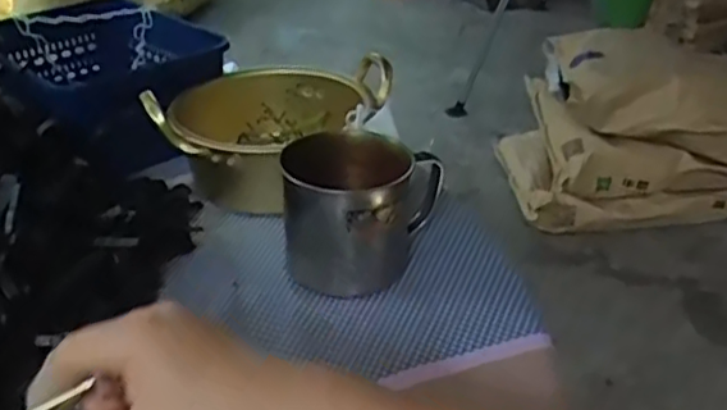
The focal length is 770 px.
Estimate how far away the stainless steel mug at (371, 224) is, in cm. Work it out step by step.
Opposite edges: (362, 130), (362, 295)
Real span ≈ 11.9 cm
Span in the image = 295 − 130 = 165 px
Distance = focal length × real span / span in the image = 770 × 11.9 / 165 = 55.5 cm
